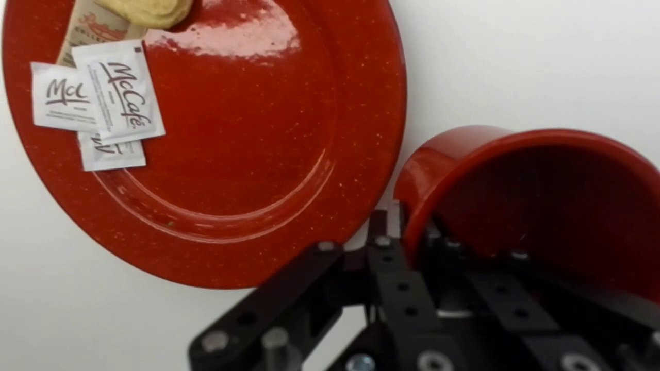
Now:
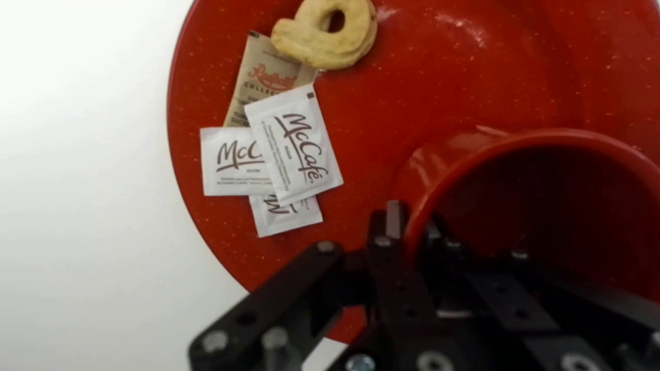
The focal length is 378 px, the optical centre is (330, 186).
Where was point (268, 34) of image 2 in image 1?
out of view
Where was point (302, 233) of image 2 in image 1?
[127, 174]
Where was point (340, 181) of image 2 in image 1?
[162, 131]
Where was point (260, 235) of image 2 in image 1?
[85, 168]
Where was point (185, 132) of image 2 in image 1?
[19, 63]
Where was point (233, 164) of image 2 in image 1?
[61, 99]
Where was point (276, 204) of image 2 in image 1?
[100, 142]
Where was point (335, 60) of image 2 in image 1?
[151, 20]
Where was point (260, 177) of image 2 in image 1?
[86, 116]
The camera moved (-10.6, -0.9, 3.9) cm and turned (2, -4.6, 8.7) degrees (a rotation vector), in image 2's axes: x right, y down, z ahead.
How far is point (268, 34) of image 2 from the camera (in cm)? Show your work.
Same point in image 1: out of view, so can't triangulate
Estimated depth ~ 20.9 cm
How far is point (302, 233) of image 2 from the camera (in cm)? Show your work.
Same point in image 1: (127, 174)
Lens distortion: small
With the camera's turn undone = (127, 174) rotated by (-2, 4.6, -8.7) degrees = (166, 215)
Shift in x = 166 - 302 = -136 px
Pixels from centre = 166 - 330 = -164 px
Depth = (focal length * move right - pixels from centre * move ahead) / shift = (378 * (-10.6) - (-164) * 3.9) / (-136) = (-4006.8 - (-639.6)) / (-136) = -3367.2 / (-136) = 24.8 cm
